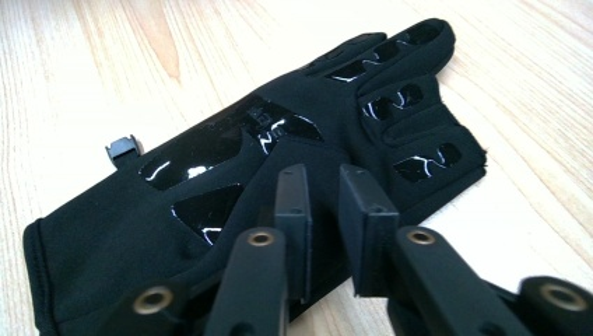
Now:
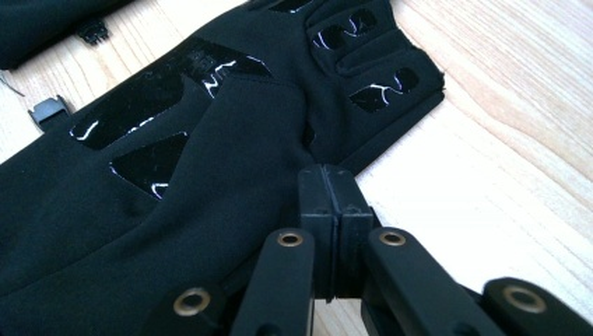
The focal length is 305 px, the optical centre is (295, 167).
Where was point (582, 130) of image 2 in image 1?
out of view
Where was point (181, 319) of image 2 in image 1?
on the gripper
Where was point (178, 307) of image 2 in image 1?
on the gripper
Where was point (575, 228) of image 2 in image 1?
out of view
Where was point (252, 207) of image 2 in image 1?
out of view
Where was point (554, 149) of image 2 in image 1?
out of view
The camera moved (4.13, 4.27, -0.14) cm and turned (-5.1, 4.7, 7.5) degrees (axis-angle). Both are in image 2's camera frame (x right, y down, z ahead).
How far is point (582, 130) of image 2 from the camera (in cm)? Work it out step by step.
Match in image 1: out of view, so can't triangulate
Estimated depth ≈ 13.0 cm
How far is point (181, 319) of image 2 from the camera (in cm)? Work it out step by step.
Match in image 1: it moves with the camera, so can't triangulate
Estimated depth ≈ 5.1 cm
